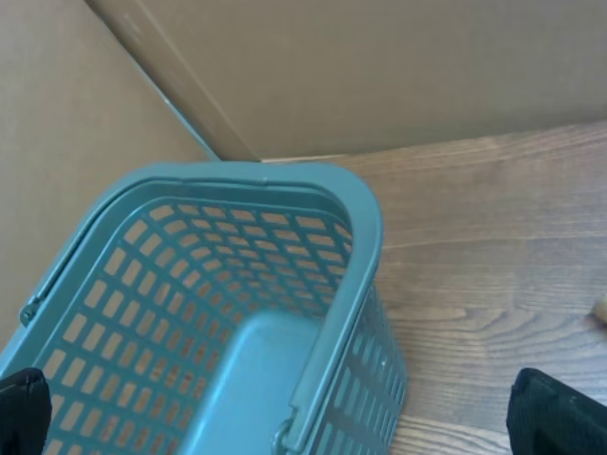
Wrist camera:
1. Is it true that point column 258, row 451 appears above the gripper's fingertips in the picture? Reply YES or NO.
NO
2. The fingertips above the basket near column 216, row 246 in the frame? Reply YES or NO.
NO
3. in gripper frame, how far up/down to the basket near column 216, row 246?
14.0 centimeters down
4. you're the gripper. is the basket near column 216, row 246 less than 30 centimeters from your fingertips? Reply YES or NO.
NO
